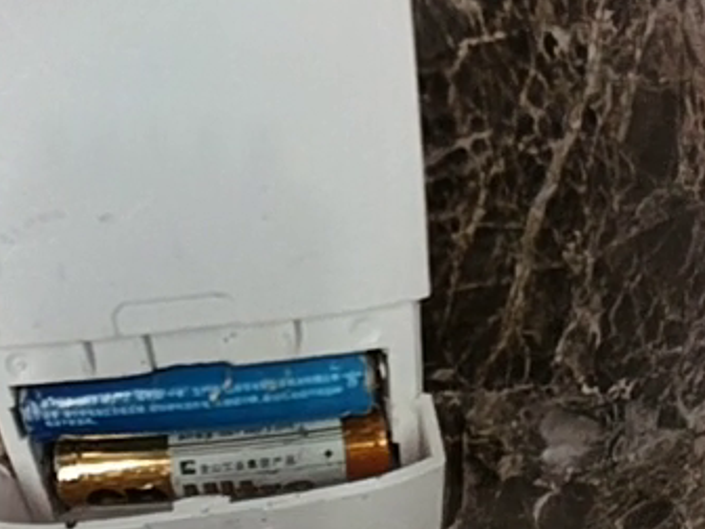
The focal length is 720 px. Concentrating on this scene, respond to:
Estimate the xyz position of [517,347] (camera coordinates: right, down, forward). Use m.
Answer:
(0.023, 0.012, 0.100)

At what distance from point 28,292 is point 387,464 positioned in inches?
1.84

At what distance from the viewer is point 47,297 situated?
72 millimetres

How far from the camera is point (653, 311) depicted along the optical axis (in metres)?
0.101

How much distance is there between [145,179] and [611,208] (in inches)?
2.43

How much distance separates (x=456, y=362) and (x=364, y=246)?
33mm

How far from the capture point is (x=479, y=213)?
92 mm

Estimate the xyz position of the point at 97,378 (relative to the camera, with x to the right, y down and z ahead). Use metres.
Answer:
(-0.029, 0.013, 0.078)

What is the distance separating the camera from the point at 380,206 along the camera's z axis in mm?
73

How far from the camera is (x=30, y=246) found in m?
0.069

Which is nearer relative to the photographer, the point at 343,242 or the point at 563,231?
the point at 343,242

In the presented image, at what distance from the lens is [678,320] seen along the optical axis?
103 mm

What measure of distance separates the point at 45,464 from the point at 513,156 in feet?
0.233

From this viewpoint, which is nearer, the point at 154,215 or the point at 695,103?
the point at 154,215

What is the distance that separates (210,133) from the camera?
6.7 centimetres

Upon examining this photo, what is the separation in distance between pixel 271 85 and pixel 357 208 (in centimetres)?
1.5

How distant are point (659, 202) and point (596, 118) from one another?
0.053 feet

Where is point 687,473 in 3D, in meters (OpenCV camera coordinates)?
(0.060, 0.037, 0.115)

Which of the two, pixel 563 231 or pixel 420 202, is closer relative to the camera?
pixel 420 202

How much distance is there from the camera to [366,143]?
7.0 centimetres

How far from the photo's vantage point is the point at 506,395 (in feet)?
0.338
